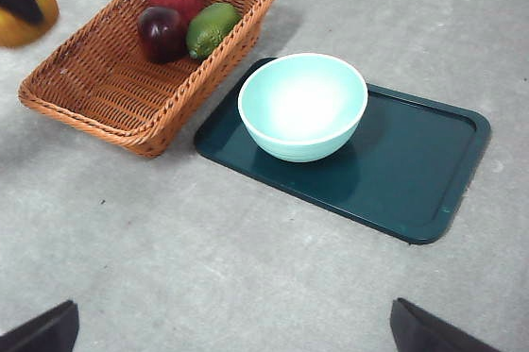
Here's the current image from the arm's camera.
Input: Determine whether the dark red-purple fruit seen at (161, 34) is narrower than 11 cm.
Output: Yes.
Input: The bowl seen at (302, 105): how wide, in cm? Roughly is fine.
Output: 12 cm.
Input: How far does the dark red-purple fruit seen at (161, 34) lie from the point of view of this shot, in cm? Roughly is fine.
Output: 49 cm.
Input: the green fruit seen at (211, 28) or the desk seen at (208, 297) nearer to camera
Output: The desk.
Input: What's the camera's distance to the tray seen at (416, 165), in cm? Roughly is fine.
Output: 40 cm.
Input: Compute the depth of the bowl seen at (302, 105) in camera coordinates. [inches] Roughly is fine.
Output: 18 in.
